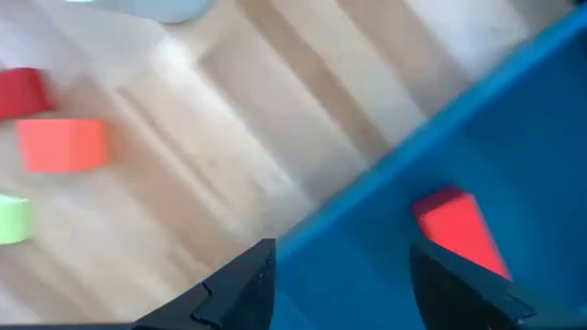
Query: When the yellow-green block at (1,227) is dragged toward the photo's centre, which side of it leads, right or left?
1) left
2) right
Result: 2
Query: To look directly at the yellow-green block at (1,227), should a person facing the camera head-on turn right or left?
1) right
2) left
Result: 1
